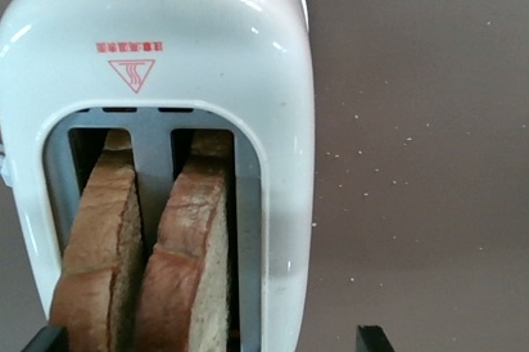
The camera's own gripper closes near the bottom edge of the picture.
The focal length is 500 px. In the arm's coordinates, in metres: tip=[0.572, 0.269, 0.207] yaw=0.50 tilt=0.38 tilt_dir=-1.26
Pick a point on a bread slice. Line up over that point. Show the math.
Bread slice: pixel (180, 346)
Where the gripper would land: (225, 268)
Offset right in the image ~ -0.009 m
Offset up in the image ~ 0.007 m, after correcting for the viewing angle (in raw pixels, the point is below the landing spot)
Image right, in the arm's axes = (cos(yaw), sin(yaw)) = (cos(0.50), sin(0.50)) = (0.878, 0.479)
Image up, in the arm's axes = (-sin(yaw), cos(yaw)) = (-0.479, 0.878)
Move = offset right * image right + offset up * image up = -0.009 * (0.878, 0.479) + 0.007 * (-0.479, 0.878) = (-0.011, 0.002) m
Target = tip + move = (0.572, 0.269) + (-0.011, 0.002) = (0.561, 0.271) m
Distance to move = sqrt((-0.011)**2 + 0.002**2) = 0.011 m
Lined up to begin with (within 0.02 m)? 0.011 < 0.02, so yes
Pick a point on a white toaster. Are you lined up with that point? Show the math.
White toaster: pixel (171, 44)
Where the gripper would land: (225, 268)
Offset right in the image ~ -0.018 m
Offset up in the image ~ 0.084 m
Image right, in the arm's axes = (cos(yaw), sin(yaw)) = (cos(0.50), sin(0.50)) = (0.878, 0.479)
Image up, in the arm's axes = (-sin(yaw), cos(yaw)) = (-0.479, 0.878)
Move = offset right * image right + offset up * image up = -0.018 * (0.878, 0.479) + 0.084 * (-0.479, 0.878) = (-0.056, 0.065) m
Target = tip + move = (0.572, 0.269) + (-0.056, 0.065) = (0.516, 0.334) m
Distance to move = sqrt((-0.056)**2 + 0.065**2) = 0.086 m
Lined up (within 0.02 m)? 0.086 >= 0.02, so no
